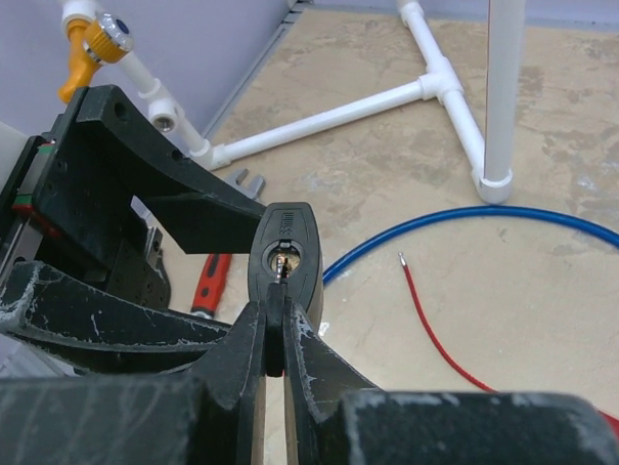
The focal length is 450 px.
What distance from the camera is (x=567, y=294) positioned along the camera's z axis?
0.47 meters

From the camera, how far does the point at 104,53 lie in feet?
1.28

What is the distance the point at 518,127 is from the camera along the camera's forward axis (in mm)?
582

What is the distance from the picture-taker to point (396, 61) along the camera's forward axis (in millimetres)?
700

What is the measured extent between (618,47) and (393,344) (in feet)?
1.59

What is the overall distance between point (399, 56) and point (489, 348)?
0.46 m

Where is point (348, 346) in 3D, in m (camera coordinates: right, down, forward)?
(0.043, 0.129, 0.505)

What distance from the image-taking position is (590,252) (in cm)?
48.2

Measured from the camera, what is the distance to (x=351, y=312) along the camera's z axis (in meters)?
0.53

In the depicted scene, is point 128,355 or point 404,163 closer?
point 128,355

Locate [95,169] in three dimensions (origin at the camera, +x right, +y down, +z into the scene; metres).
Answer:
(-0.086, -0.025, 0.174)

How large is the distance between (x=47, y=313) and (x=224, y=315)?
1.482 feet

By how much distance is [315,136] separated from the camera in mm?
675

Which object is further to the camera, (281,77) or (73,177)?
(281,77)

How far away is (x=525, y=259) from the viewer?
498 mm

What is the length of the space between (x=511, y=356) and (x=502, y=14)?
12.40 inches

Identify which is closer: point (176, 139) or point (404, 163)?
point (404, 163)

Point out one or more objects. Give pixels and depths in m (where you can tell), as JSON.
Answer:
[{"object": "padlock", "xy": [285, 254], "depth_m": 0.184}, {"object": "red wire", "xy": [431, 332]}, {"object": "key", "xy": [277, 326]}]
